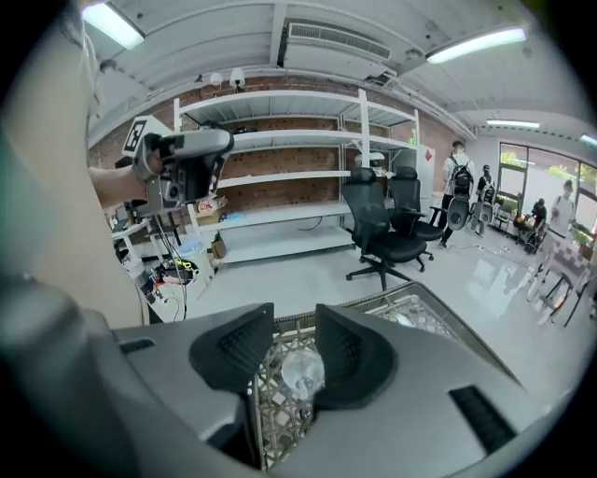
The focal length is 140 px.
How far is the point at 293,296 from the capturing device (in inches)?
49.69

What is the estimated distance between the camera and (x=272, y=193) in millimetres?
2026

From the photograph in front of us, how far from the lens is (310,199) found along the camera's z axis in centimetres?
215.4

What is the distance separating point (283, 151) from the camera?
5.932ft

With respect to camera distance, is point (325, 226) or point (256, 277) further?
point (325, 226)

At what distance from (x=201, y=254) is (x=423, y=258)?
2714 millimetres

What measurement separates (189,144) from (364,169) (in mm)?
1611

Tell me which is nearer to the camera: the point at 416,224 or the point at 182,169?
the point at 182,169

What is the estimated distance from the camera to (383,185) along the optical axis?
2177 millimetres

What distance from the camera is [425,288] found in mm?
375

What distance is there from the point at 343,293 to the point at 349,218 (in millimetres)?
1419

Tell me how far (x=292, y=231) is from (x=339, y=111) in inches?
72.99

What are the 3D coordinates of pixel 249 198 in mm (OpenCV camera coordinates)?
(-716, -570, 1984)

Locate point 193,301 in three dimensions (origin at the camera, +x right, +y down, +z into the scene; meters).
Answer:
(-1.083, 0.665, 1.193)

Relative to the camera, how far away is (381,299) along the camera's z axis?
395mm

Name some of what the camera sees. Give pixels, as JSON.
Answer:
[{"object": "clear cup", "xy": [300, 372]}]

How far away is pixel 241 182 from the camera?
4.382 ft
